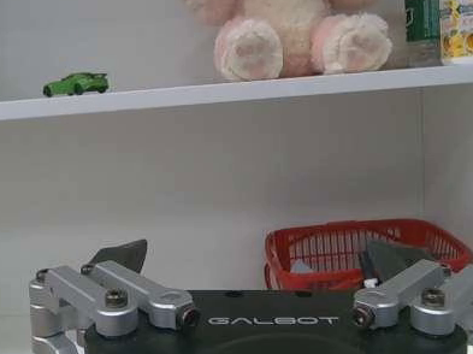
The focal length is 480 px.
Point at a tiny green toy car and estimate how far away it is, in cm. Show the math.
Pixel: (76, 84)
Edges: (44, 86), (108, 81)
Span in the image = √((108 − 44)² + (86 − 81)²) = 64 px
Physical span ≈ 7.5 cm
Depth = focal length × physical span ÷ span in the image = 480 × 7.5 ÷ 64 = 56.2 cm
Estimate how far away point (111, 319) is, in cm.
12.9
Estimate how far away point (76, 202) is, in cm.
73.5
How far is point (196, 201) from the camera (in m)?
0.73
